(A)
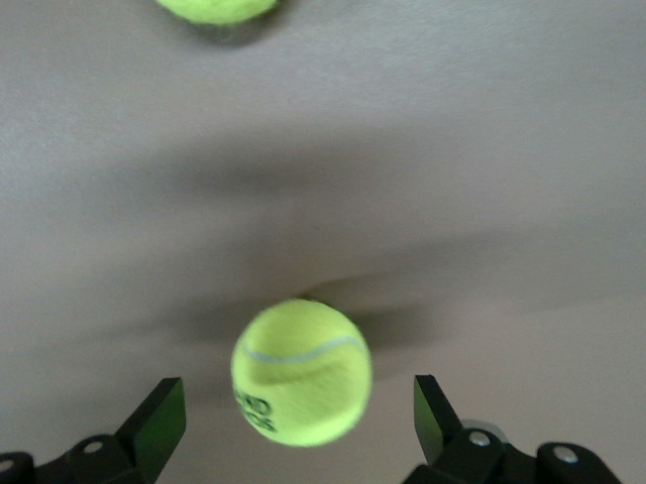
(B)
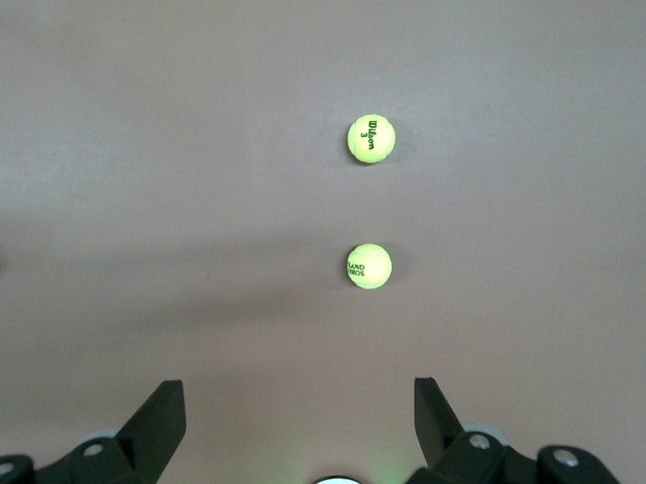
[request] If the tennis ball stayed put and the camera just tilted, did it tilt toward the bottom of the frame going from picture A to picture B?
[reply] yes
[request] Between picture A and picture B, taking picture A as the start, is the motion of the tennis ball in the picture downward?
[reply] no
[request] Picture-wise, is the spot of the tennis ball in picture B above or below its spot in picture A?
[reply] above
